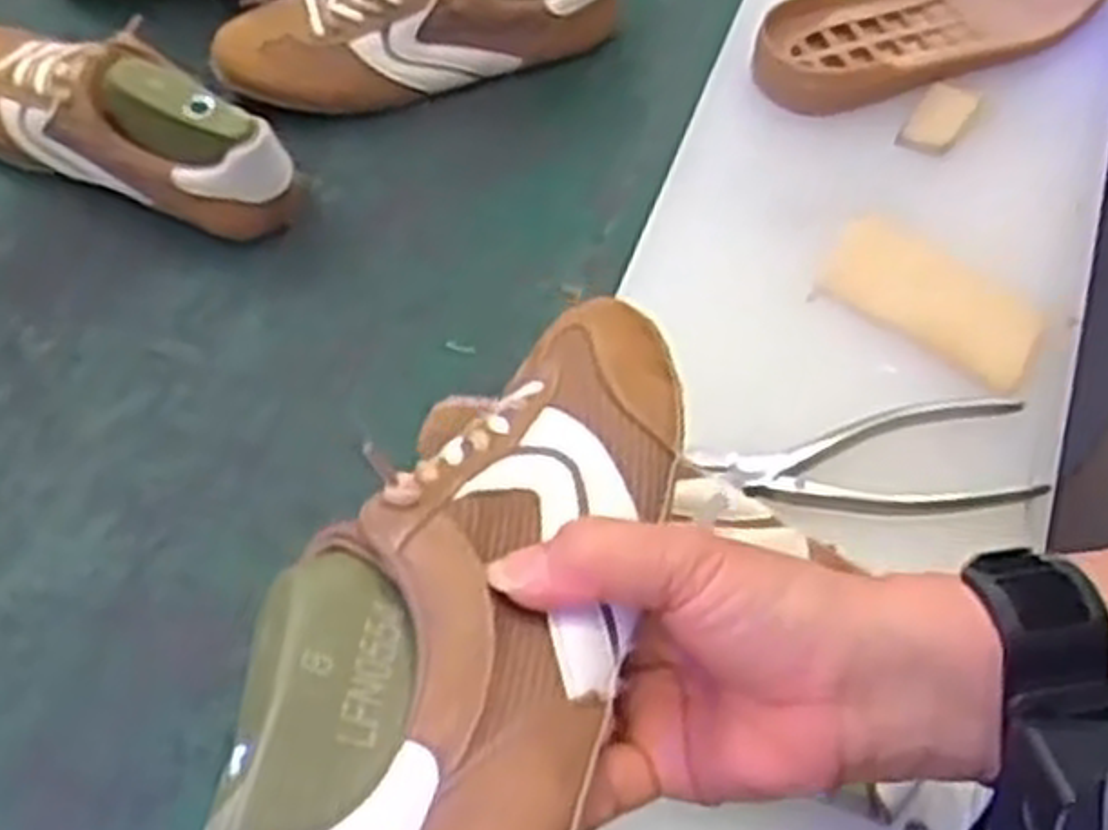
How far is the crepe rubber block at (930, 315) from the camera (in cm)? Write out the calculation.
Edges: (834, 244), (1032, 360)
Actual span ≈ 12.5 cm
Span in the image = √((1032 − 834)² + (360 − 244)²) = 229 px
Focal length ≈ 1350 px
Depth = focal length × actual span ÷ span in the image = 1350 × 12.5 ÷ 229 = 73.7 cm
